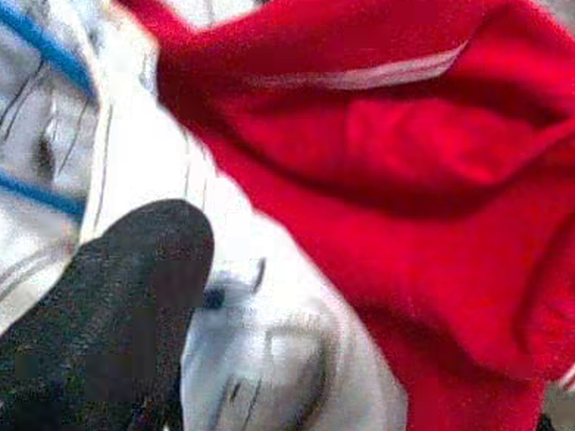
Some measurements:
Question: Which one is less deep in the scene, the surface at 469,24 or the surface at 166,372?
Answer: The surface at 166,372

Question: Which one is less deep in the scene, the surface at 91,330 or the surface at 465,143?
Answer: The surface at 91,330

Question: Which one is less deep in the scene, the surface at 369,136 or the surface at 158,272?
Answer: The surface at 158,272

Question: distance the surface at 469,24 and the surface at 200,230
Answer: 14 cm

Question: Distance of the surface at 200,230 from the lens?
Answer: 10 cm

Question: What is the true 3D distance from the surface at 158,272 to the surface at 369,136?
Answer: 16 cm

